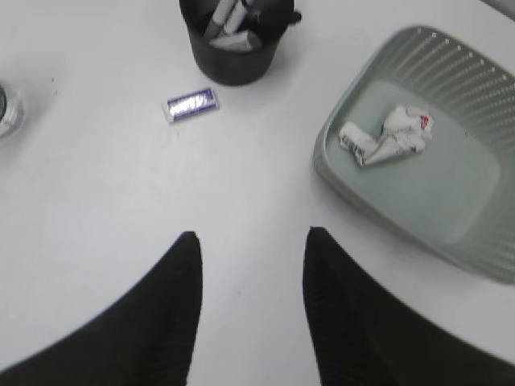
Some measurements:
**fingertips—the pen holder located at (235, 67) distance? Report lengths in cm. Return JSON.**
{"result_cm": 24.0}

